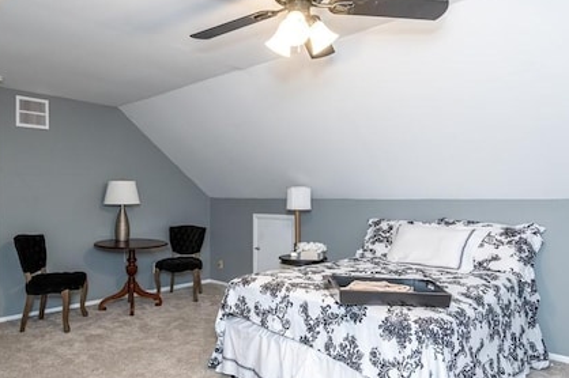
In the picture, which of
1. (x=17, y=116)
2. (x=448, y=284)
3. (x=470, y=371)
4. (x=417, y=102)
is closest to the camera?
(x=470, y=371)

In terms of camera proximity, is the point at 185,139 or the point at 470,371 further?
the point at 185,139

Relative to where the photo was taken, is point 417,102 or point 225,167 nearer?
point 417,102

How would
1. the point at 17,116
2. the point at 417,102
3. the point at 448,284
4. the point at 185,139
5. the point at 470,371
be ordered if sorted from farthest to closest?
the point at 185,139 > the point at 17,116 > the point at 417,102 > the point at 448,284 > the point at 470,371

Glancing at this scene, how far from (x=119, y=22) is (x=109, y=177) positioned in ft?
9.16

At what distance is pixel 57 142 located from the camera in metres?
4.79

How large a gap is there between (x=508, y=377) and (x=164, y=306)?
352 cm

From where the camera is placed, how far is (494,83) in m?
3.06

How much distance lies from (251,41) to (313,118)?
111 centimetres

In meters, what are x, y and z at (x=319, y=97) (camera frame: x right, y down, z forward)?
(0.29, -0.80, 3.85)

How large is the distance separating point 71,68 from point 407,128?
9.81 ft

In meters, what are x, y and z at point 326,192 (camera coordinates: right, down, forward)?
(0.46, 0.04, 5.02)

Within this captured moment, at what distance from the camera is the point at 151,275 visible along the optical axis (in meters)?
5.67

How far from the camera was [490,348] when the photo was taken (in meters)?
2.65

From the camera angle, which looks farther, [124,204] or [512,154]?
[124,204]

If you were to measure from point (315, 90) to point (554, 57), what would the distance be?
173cm

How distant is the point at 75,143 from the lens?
16.2 ft

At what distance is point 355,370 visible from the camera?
235 centimetres

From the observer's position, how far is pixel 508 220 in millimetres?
3844

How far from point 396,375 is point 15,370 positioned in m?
2.72

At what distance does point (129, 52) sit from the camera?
342 centimetres

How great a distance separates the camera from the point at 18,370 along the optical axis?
10.1ft

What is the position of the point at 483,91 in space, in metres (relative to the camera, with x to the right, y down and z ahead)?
(1.38, -0.68, 3.14)
